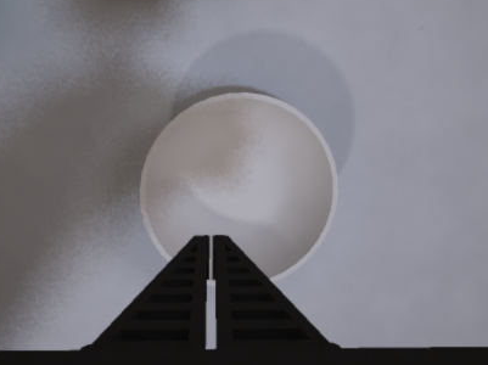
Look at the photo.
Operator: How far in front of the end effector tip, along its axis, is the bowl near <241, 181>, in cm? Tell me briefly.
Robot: 13.4 cm or so.
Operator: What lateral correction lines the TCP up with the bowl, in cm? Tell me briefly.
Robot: 1.9 cm right, more or less.
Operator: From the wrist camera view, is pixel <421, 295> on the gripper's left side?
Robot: No.
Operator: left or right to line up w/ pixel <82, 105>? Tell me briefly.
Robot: Left, judging by the image.
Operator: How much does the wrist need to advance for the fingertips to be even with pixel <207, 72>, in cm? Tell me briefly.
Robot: Approx. 14.4 cm.
